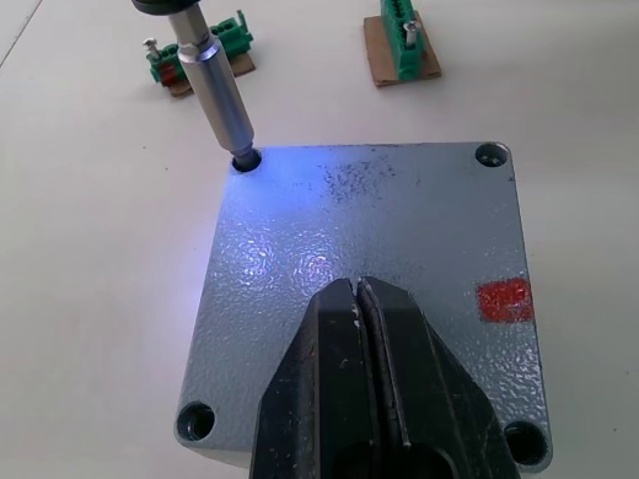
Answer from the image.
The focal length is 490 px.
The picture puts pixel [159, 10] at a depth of 9.0 cm.
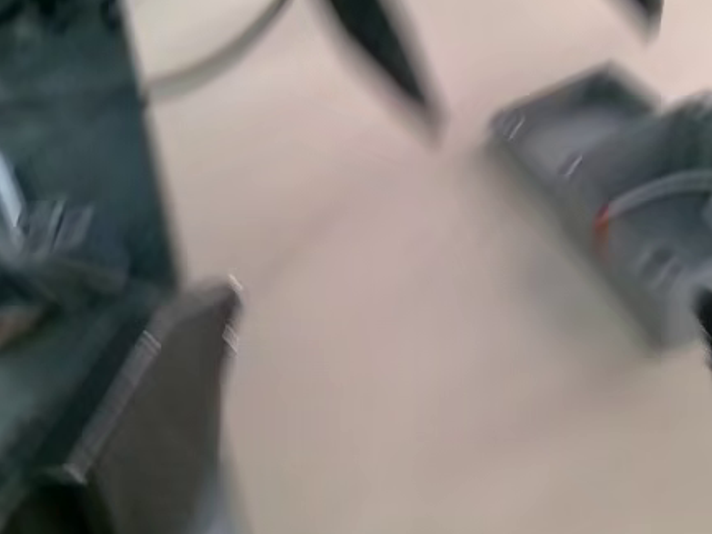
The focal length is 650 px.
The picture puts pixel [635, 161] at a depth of 27.4 cm.
